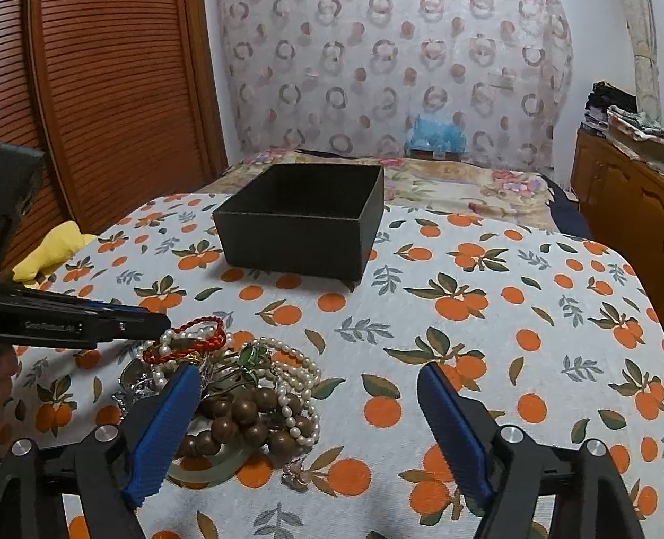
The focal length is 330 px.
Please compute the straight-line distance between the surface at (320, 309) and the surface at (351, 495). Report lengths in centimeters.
About 13.8 centimeters.
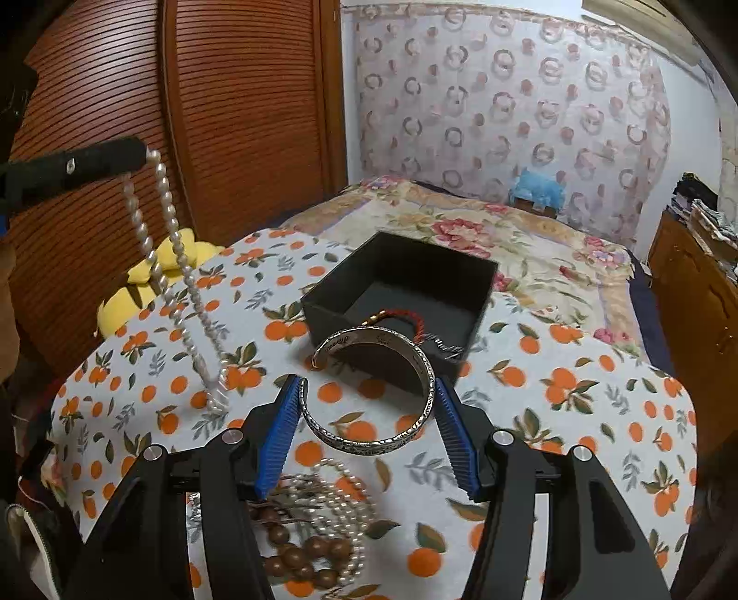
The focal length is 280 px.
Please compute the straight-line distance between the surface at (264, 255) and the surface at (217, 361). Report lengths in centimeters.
About 18.8 centimeters.
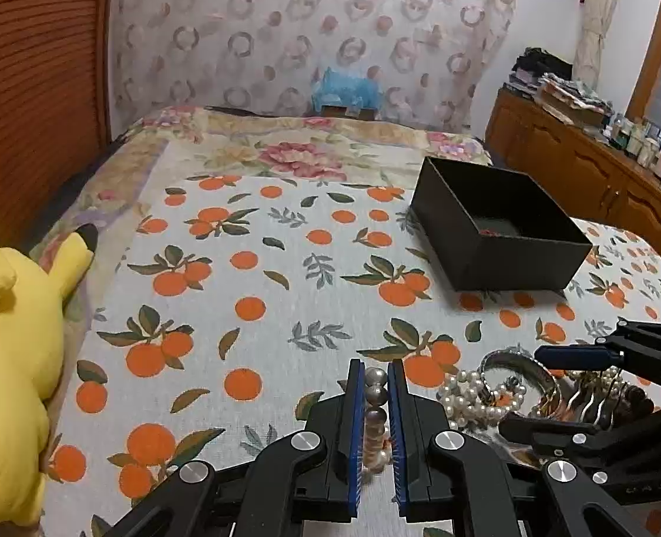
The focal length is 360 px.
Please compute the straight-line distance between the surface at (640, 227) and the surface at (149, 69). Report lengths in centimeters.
About 258.0 centimeters.
